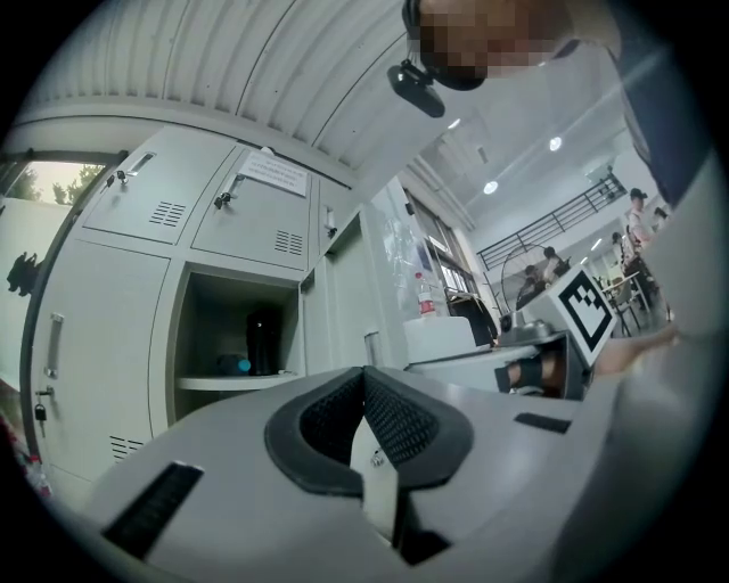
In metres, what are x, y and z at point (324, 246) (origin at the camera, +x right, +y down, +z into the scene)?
(-0.110, -0.115, 0.469)

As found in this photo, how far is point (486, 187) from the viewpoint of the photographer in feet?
13.675

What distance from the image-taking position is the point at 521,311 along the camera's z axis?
13.5cm

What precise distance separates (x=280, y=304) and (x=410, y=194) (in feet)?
15.273

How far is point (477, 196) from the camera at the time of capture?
4.516 meters

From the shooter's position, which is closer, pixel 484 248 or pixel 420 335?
pixel 420 335

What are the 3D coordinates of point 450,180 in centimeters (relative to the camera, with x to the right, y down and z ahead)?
(242.6, -297.0, 401.9)

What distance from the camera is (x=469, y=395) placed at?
6.3 centimetres

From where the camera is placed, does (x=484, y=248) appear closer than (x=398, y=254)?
No

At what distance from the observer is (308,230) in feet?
1.486

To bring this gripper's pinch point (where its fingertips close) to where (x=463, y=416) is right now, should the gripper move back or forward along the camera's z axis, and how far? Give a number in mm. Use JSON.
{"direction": "back", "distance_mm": 58}

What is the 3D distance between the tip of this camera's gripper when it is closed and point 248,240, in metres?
0.377

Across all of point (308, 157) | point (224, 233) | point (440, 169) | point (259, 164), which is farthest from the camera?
point (440, 169)

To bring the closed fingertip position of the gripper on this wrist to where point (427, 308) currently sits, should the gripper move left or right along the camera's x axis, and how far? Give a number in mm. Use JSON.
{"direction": "right", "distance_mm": 265}

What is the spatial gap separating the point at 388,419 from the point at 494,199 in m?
6.853

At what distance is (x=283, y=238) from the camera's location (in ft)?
1.291

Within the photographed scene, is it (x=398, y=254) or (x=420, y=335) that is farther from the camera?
(x=398, y=254)

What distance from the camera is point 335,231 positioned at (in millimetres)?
472

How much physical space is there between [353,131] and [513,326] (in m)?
1.792

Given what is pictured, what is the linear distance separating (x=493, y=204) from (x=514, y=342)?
686.9 cm

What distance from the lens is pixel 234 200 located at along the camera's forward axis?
13.26 inches

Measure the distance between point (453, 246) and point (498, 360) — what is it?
5.737 metres

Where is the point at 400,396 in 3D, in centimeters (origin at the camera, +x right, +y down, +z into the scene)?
(1.8, 5.3, 7.3)

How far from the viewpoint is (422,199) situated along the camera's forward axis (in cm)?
441.0

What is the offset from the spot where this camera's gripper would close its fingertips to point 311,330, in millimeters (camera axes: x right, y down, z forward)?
(-107, 31, 207)

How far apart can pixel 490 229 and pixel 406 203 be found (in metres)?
4.520

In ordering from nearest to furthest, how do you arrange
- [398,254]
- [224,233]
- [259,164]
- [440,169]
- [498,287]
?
[224,233] < [259,164] < [398,254] < [440,169] < [498,287]
